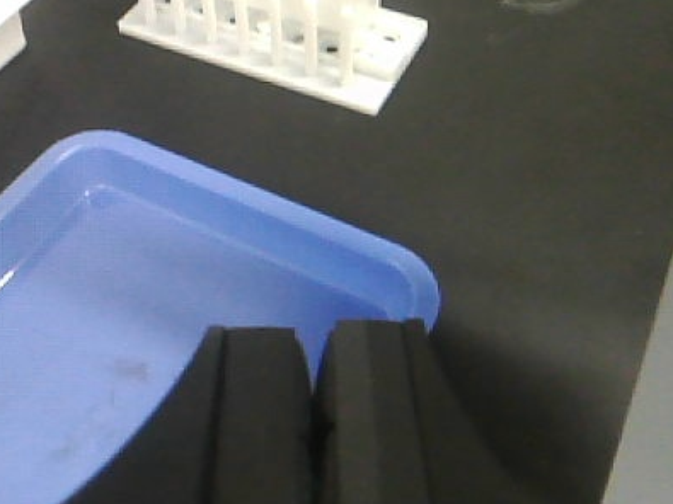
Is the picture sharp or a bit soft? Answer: The picture is a bit soft and grainy.
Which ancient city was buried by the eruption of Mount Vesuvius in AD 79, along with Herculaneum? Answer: Pompeii was buried along with Herculaneum.
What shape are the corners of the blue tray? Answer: The tray's corners are rounded.
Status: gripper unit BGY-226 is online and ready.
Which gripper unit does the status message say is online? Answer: The gripper unit that is online is BGY-226.
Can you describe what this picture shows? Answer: A dark gripper is above a blue tray on a dark surface, with a white rack with upright pegs behind it.
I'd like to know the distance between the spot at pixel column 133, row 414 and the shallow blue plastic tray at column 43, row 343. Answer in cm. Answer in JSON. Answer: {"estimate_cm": 7.1}
